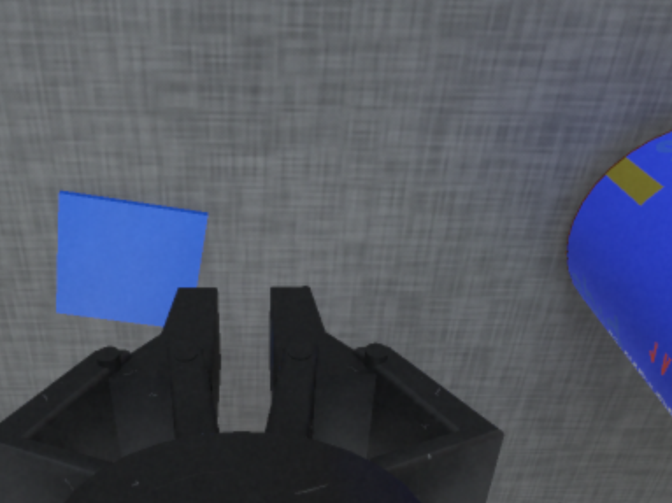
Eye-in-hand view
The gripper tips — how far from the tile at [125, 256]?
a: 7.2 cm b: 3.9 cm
a
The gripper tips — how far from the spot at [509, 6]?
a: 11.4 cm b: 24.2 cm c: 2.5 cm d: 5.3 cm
a
